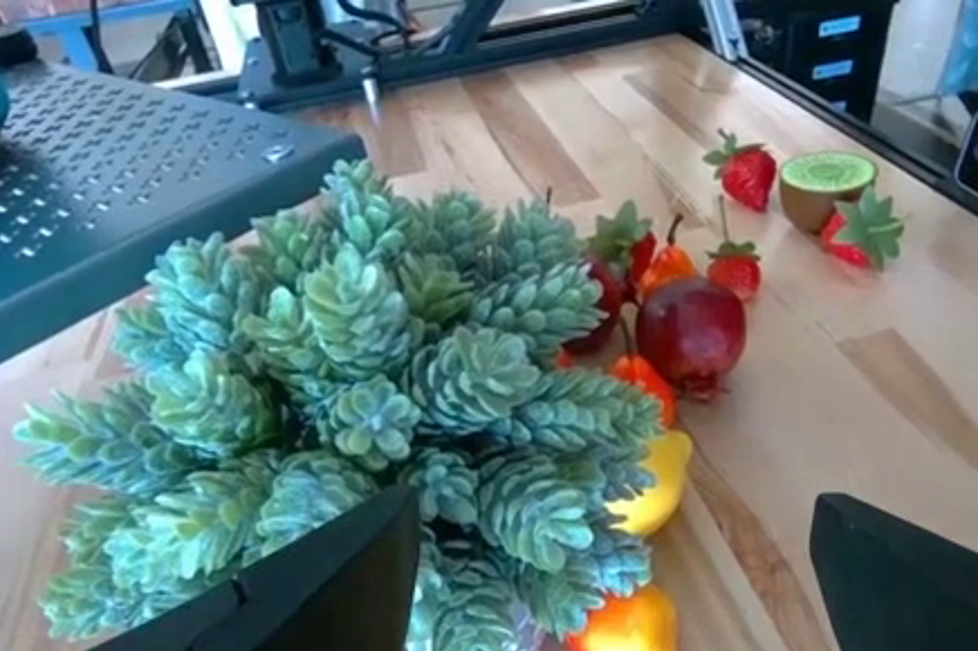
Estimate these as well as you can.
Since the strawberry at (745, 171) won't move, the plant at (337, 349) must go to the right in the image to meet it.
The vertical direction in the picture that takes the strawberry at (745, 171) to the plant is down.
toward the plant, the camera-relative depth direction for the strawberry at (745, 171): closer
